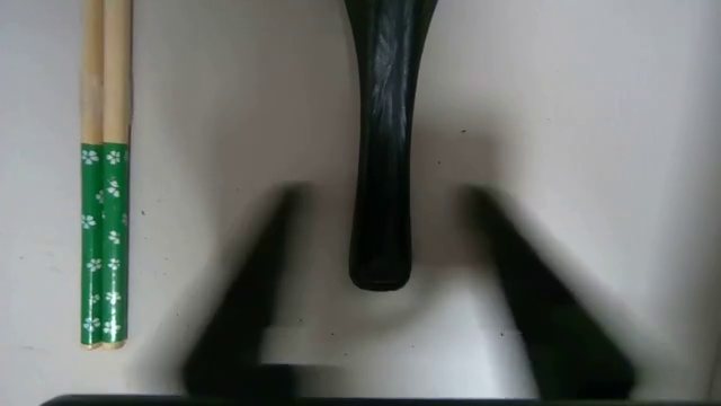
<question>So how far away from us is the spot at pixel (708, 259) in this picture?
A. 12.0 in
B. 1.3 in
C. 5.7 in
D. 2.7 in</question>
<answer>C</answer>
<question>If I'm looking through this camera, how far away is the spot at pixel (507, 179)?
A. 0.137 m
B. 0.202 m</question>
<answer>A</answer>
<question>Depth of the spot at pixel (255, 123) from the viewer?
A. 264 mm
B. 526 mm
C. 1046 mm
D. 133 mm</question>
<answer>D</answer>
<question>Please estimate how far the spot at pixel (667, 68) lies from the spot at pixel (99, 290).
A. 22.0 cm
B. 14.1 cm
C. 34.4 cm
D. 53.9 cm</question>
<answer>A</answer>
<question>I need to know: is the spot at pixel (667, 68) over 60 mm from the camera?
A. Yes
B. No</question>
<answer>A</answer>
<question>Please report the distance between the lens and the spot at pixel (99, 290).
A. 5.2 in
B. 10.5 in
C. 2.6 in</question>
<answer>A</answer>
